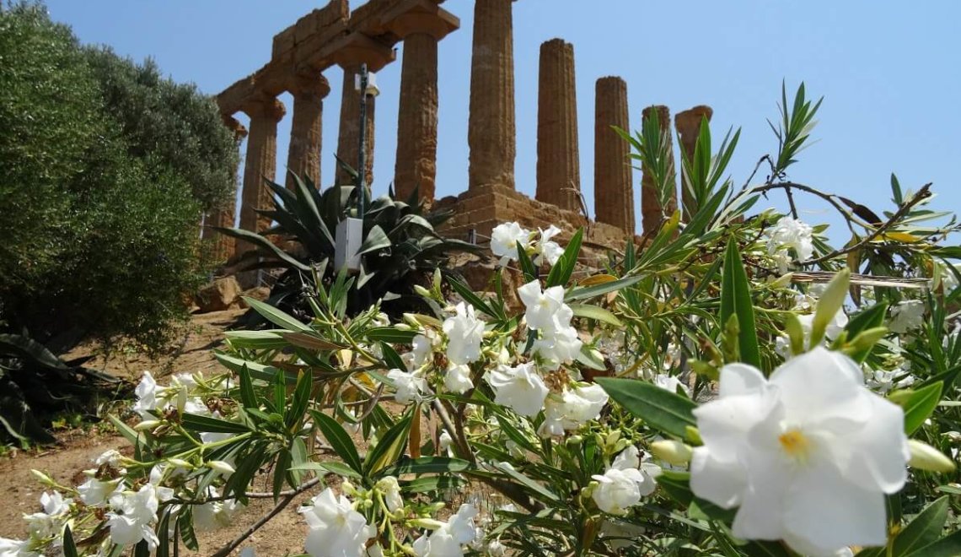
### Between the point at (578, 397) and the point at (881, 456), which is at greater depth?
I'd go with the point at (578, 397).

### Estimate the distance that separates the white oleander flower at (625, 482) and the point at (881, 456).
My estimate is 23.3 cm.

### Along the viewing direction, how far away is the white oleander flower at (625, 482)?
It's roughly 75.1 cm from the lens.

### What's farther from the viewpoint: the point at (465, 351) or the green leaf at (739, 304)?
The point at (465, 351) is further.

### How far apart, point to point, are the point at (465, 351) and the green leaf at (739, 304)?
Close to 22.8 cm.

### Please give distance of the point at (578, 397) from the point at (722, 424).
Roughly 19.9 cm.

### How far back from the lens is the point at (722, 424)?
Somewhere near 57.3 cm.

